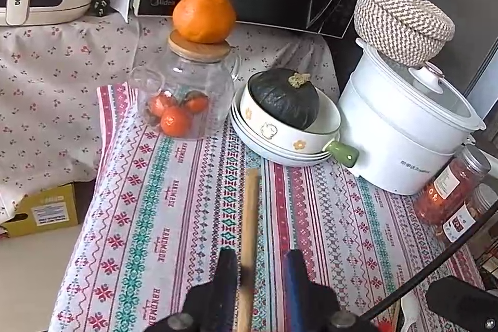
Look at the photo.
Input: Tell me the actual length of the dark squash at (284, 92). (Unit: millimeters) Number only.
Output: 104
